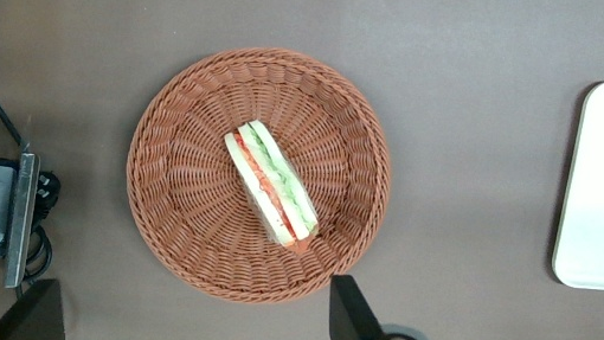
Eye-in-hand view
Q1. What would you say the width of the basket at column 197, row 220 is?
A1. 0.289 meters

